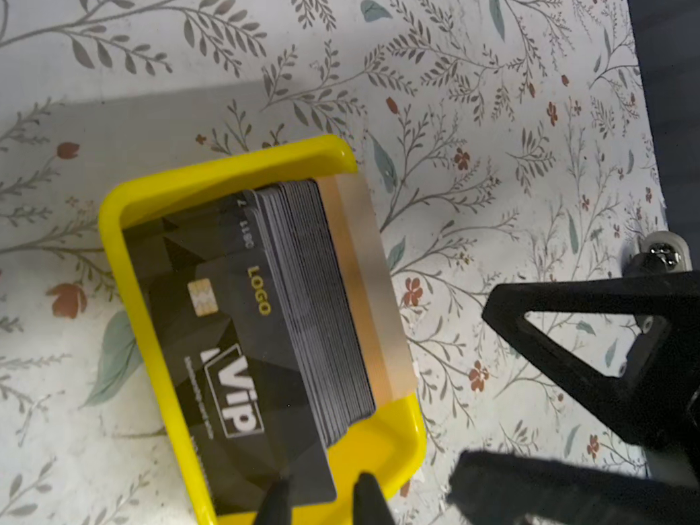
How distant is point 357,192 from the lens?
0.170 meters

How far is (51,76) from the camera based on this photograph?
0.470 feet

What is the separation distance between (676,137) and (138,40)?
58.3 cm

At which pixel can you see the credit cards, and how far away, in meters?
[308, 300], 0.153 meters

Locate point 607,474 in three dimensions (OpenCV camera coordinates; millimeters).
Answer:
(52, 40, 97)

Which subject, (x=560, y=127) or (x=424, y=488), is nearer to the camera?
(x=424, y=488)

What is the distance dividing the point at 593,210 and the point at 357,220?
12.37 inches

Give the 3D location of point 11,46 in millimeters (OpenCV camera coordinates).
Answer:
(-109, -65, 136)

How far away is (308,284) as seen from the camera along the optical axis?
153 mm

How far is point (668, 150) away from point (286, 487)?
612 mm

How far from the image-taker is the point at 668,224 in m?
0.566

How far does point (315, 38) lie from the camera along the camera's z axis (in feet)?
0.710

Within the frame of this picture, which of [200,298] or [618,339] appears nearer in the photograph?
[200,298]

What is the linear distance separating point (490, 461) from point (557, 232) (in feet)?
0.962

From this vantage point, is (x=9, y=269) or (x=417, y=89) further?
(x=417, y=89)

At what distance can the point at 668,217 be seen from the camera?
56.4 cm

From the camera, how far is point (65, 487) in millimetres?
143

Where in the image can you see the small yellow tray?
(227,166)

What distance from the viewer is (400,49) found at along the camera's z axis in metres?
0.255
